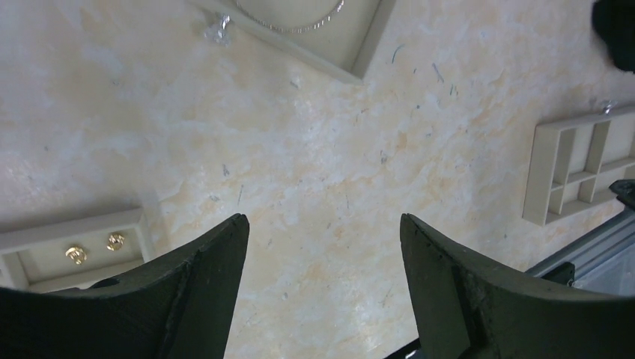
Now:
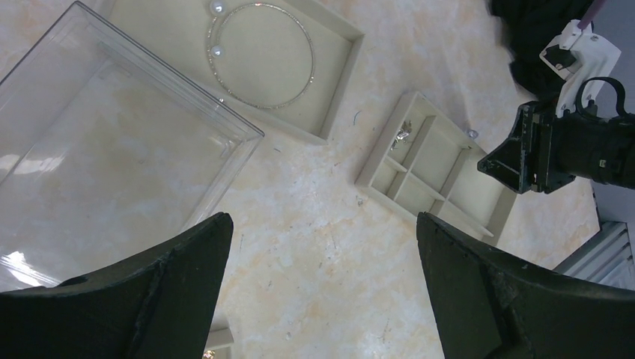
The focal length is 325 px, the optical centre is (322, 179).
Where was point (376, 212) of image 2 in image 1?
[399, 172]
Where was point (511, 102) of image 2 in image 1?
[580, 56]
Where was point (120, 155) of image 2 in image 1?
[86, 70]
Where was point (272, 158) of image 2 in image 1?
[286, 95]
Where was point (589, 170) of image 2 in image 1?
moved
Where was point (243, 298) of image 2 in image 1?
hidden
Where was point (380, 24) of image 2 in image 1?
out of view
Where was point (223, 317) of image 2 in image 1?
hidden
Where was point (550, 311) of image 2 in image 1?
on the gripper
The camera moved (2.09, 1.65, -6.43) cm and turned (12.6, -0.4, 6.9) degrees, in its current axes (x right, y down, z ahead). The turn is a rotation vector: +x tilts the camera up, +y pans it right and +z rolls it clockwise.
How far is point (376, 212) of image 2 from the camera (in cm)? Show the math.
Same point in image 1: (399, 172)
Lens distortion: small
Corrected for the turn = (399, 172) rotated by (-12.6, 0.4, -6.9) degrees = (406, 235)
Disparity in x = 406 - 376 = 30 px
Pixels from centre = 406 - 322 = 84 px
Depth = (focal length * move right - pixels from centre * move ahead) / disparity = (325 * 2.09 - 84 * (-6.43)) / 30 = (679.25 - (-540.12)) / 30 = 1219.37 / 30 = 40.6 cm
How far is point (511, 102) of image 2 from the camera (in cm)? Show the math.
Same point in image 1: (580, 56)
Lens distortion: small
Corrected for the turn = (580, 56) rotated by (-12.6, 0.4, -6.9) degrees = (555, 104)
Disparity in x = 555 - 511 = 44 px
Pixels from centre = 555 - 322 = 233 px
Depth = (focal length * move right - pixels from centre * move ahead) / disparity = (325 * 2.09 - 233 * (-6.43)) / 44 = (679.25 - (-1498.19)) / 44 = 2177.44 / 44 = 49.5 cm
